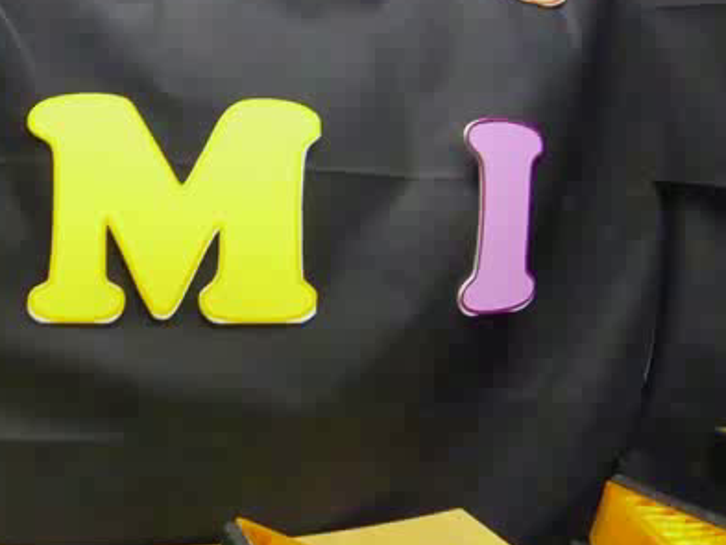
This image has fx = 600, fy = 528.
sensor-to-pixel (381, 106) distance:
0.769m
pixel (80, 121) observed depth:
0.594m
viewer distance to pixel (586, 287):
0.797m
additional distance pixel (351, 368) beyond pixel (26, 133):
0.172m
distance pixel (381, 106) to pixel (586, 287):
0.389m
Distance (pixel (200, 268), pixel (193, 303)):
0.047m
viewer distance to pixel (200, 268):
0.660m
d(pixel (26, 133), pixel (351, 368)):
0.509m
